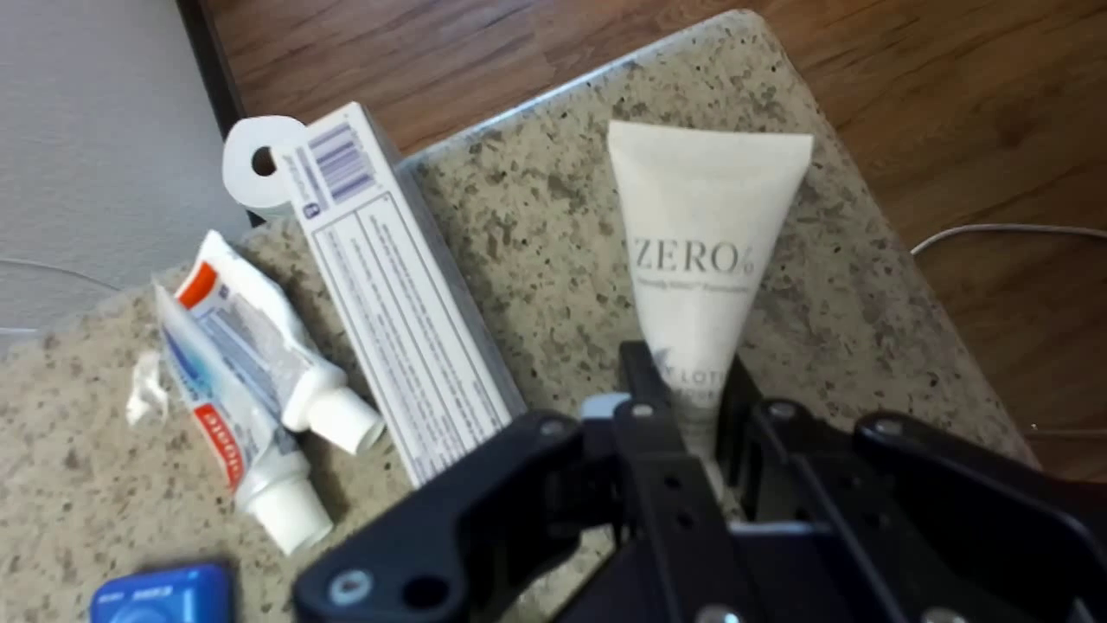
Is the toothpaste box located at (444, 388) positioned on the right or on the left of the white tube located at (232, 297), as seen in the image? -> right
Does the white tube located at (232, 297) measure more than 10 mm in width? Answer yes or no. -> yes
